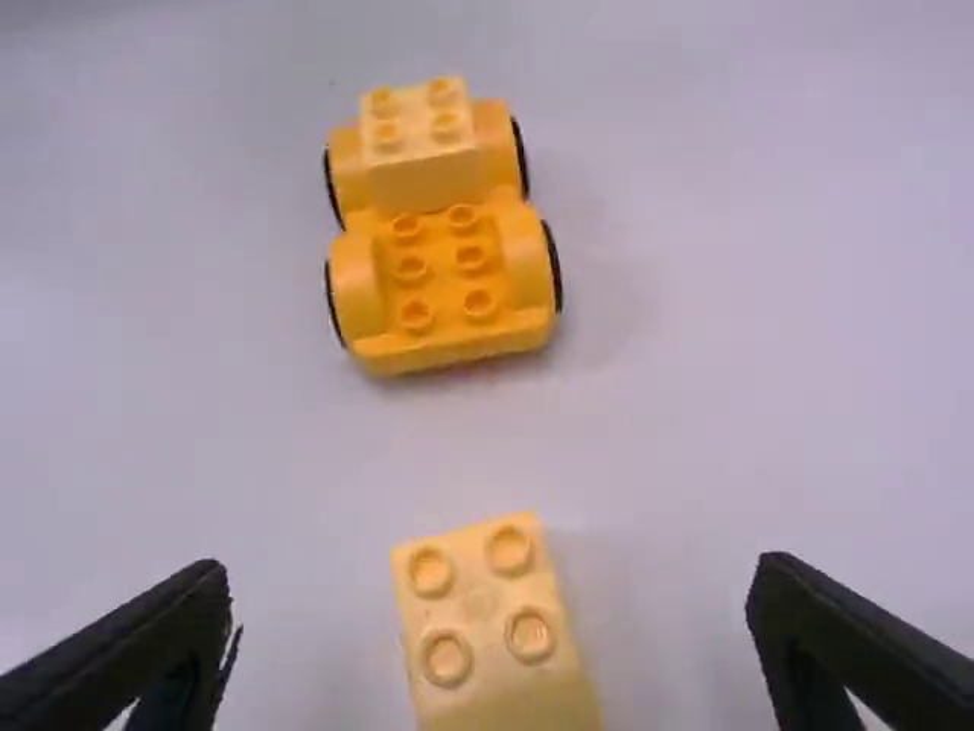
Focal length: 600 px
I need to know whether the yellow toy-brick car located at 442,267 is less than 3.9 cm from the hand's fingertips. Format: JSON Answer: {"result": false}
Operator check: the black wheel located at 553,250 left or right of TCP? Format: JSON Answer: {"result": "right"}
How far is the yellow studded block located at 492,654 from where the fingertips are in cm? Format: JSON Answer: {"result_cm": 2.1}
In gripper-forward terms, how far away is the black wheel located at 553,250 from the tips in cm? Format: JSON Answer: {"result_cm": 9.1}
